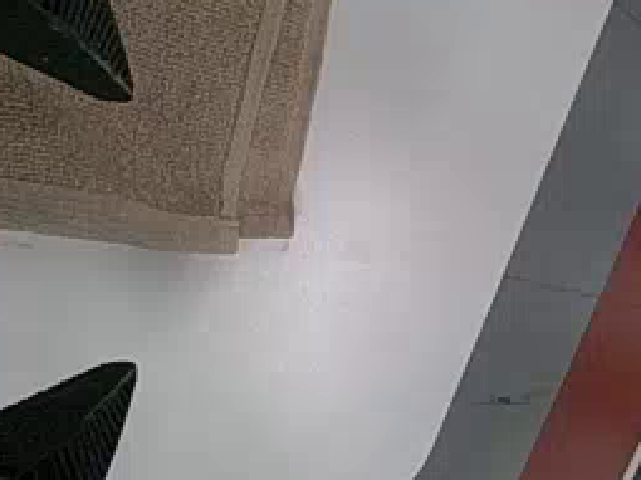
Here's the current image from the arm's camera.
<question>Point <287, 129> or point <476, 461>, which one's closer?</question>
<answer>Point <287, 129></answer>
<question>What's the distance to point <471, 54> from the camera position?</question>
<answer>283 millimetres</answer>
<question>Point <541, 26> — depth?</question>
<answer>299 millimetres</answer>
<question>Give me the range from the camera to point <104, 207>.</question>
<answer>220 millimetres</answer>
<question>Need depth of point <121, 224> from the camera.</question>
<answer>225 millimetres</answer>
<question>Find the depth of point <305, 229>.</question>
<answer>271 millimetres</answer>
